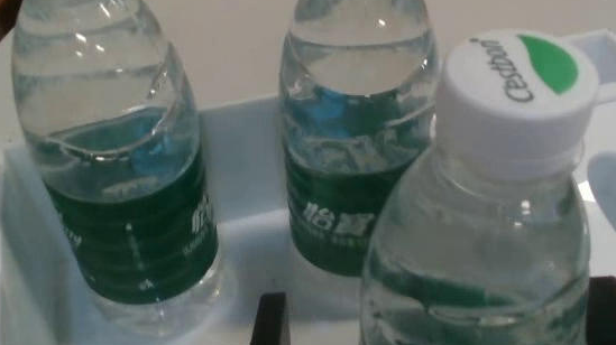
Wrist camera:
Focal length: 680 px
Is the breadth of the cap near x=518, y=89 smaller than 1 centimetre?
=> No.
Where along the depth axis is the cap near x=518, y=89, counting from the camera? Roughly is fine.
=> 14 centimetres or so.
